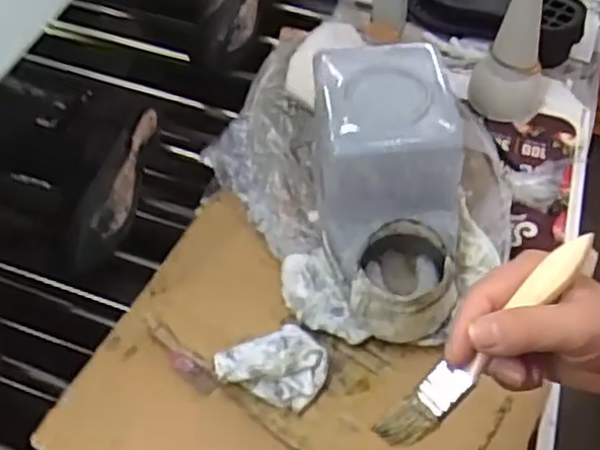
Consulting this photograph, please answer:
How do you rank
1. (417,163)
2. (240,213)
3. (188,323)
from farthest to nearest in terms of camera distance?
(240,213) → (188,323) → (417,163)

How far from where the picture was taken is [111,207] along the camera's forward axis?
2.201 feet

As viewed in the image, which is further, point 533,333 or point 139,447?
point 139,447

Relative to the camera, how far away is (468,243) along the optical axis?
22.84 inches

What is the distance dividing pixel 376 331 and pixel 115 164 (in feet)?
0.94

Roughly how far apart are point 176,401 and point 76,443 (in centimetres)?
7.5

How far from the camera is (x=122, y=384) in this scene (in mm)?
553

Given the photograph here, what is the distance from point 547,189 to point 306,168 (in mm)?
211

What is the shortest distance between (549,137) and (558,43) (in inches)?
3.87

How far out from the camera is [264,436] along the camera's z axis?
1.689 ft

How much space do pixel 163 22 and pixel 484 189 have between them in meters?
0.46

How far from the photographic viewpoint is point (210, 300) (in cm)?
58.3

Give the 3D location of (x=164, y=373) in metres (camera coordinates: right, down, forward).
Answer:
(-0.101, 0.111, 0.551)

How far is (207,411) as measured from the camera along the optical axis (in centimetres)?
53.4

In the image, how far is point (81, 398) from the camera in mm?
549

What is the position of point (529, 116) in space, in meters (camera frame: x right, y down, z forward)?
(0.221, -0.105, 0.691)

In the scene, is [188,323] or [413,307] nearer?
[413,307]

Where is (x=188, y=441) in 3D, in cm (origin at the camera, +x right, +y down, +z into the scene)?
(-7.9, 15.4, 52.4)

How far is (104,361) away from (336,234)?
20.1cm

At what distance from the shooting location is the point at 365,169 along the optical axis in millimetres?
505

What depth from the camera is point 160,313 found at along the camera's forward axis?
571 millimetres

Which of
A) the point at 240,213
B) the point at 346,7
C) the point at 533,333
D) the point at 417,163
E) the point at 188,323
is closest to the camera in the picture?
the point at 533,333

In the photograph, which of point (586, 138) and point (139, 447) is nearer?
point (139, 447)
